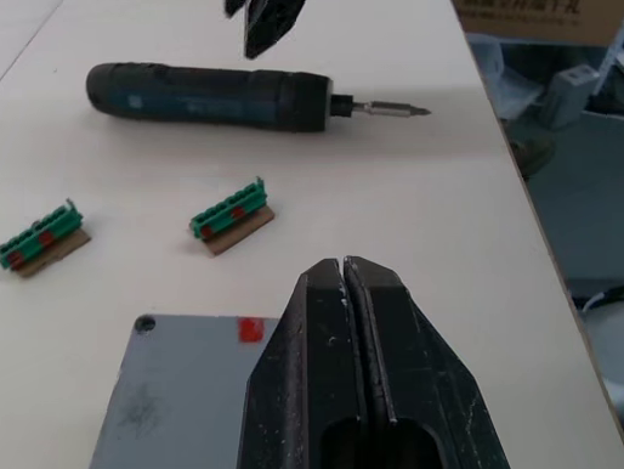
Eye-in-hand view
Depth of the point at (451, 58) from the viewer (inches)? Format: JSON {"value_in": 15.3}
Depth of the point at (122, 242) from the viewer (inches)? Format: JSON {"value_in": 10.4}
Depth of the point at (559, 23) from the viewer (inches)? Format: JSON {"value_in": 46.5}
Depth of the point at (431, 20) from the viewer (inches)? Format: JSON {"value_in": 17.0}
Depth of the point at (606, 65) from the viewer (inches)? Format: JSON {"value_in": 49.7}
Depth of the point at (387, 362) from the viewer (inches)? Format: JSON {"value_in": 2.5}
